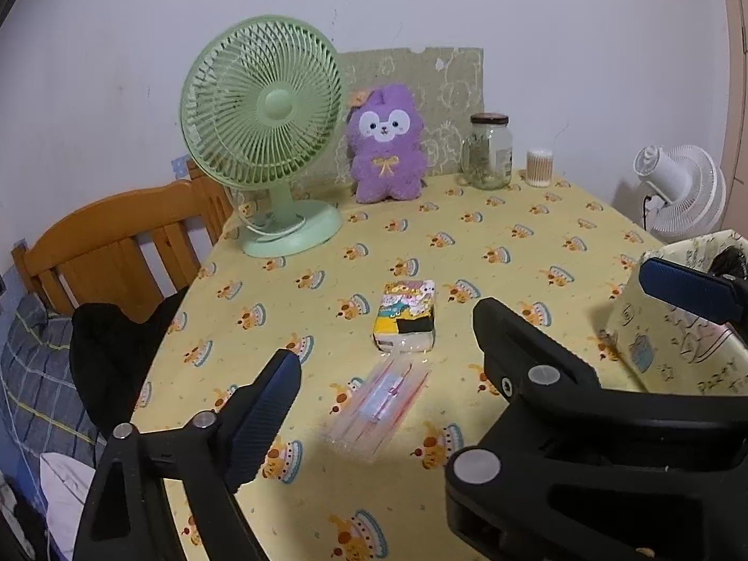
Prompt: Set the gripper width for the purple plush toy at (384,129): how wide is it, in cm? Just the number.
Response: 12.4

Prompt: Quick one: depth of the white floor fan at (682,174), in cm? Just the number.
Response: 59.8

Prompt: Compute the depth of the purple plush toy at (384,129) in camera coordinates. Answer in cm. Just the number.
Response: 52.5

